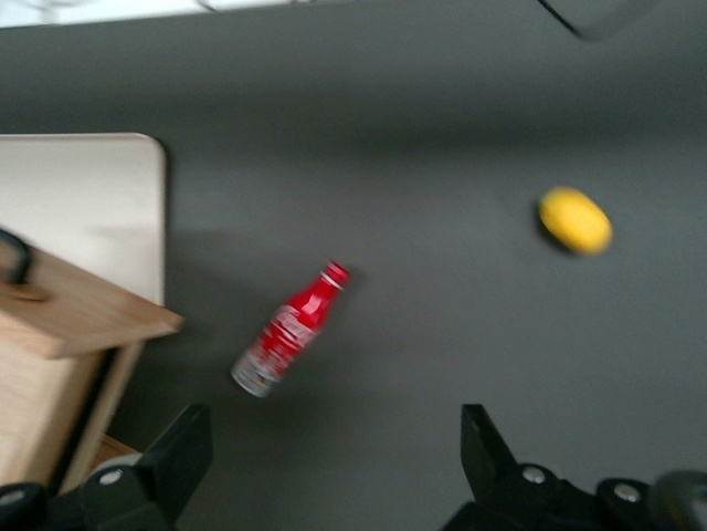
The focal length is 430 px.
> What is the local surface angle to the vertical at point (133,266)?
90°.
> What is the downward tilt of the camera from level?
84°.
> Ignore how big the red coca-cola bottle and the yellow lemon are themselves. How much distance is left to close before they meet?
0.240 metres.
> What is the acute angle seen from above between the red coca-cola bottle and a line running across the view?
50°.
